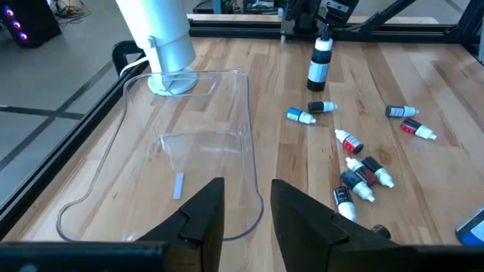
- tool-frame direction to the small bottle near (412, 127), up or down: down
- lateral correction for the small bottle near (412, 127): right
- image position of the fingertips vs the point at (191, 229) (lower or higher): higher
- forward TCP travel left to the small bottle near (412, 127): 12 in
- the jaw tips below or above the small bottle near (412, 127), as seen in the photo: below
